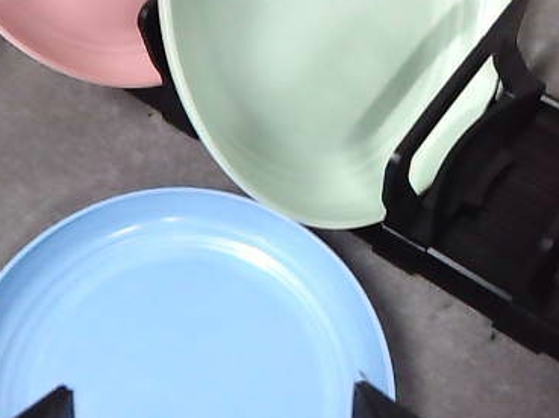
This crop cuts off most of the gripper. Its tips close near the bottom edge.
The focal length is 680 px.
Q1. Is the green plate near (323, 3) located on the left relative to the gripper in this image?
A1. no

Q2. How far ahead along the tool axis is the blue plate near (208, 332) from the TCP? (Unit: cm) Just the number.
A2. 18.7

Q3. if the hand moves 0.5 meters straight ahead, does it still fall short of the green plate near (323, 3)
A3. no

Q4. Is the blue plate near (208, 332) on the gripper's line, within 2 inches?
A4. no

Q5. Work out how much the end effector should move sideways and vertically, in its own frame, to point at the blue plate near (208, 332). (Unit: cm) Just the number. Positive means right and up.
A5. (-0.1, -8.7)

